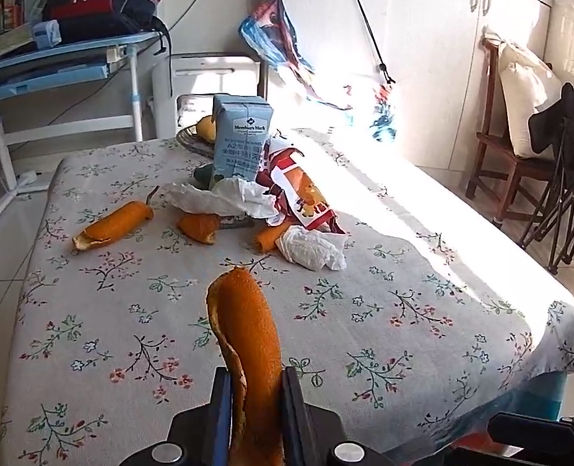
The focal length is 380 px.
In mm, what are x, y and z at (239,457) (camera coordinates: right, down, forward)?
(-13, 65, 97)

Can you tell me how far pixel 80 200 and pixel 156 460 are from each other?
0.393 meters

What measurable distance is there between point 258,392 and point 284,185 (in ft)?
0.869

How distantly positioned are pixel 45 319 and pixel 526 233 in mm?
1487

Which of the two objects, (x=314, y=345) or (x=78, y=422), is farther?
(x=314, y=345)

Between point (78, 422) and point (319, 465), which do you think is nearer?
point (319, 465)

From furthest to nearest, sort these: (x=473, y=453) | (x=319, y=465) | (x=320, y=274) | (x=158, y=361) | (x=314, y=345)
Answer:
1. (x=320, y=274)
2. (x=314, y=345)
3. (x=158, y=361)
4. (x=473, y=453)
5. (x=319, y=465)

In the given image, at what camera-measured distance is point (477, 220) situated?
1.390 feet

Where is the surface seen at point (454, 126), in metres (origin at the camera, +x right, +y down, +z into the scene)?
(0.691, -0.453, 1.433)

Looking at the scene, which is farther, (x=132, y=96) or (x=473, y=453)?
(x=132, y=96)

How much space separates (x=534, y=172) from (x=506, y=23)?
2.043ft

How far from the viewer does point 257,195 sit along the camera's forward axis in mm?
302

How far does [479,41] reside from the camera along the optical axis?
1237mm

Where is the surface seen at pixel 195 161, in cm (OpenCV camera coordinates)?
(-12.0, -9.7, 49.4)

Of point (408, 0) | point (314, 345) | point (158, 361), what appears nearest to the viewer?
point (158, 361)

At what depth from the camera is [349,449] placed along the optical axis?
0.074 metres

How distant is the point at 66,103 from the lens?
4.281 ft

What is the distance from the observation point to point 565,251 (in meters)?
1.139

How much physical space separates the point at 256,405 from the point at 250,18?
1.226m

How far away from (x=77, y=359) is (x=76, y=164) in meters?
0.355

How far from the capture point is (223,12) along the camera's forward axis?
128.2 centimetres

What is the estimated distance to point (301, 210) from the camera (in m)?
0.352

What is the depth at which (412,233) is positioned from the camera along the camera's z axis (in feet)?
1.268
